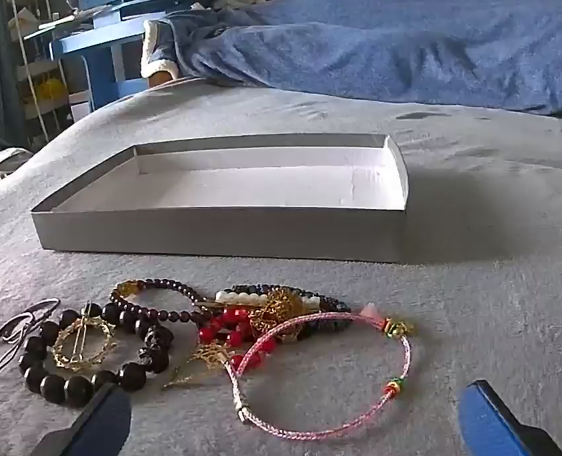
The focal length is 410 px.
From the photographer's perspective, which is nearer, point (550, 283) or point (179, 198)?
point (550, 283)

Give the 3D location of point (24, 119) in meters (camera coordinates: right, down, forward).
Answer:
(-1.349, -0.612, 1.816)

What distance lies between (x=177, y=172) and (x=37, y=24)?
2.067 metres

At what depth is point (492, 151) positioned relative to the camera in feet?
1.597

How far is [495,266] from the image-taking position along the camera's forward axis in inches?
9.59

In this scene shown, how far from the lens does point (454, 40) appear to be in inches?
35.93

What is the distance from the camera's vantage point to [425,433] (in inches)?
5.52

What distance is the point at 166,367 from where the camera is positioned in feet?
0.606

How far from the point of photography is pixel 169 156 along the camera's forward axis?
17.80 inches

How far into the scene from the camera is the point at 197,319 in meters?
0.204

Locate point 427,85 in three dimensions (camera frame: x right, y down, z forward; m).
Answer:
(0.345, -0.350, 0.903)

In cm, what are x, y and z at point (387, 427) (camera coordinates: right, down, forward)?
(4.3, 7.9, 14.5)

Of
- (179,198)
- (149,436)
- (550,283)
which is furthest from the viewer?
(179,198)

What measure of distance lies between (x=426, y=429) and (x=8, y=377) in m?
0.215

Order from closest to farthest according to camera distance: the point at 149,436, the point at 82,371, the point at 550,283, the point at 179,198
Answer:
the point at 149,436 < the point at 82,371 < the point at 550,283 < the point at 179,198

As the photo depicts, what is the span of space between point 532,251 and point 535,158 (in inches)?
11.12

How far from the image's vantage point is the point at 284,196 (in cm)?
36.3

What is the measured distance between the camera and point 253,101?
854 mm

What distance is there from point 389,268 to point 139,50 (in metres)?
2.091

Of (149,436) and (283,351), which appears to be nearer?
(149,436)

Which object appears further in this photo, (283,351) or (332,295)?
(332,295)

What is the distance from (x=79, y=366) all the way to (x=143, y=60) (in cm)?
108.5

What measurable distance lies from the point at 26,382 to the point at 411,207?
0.306 m
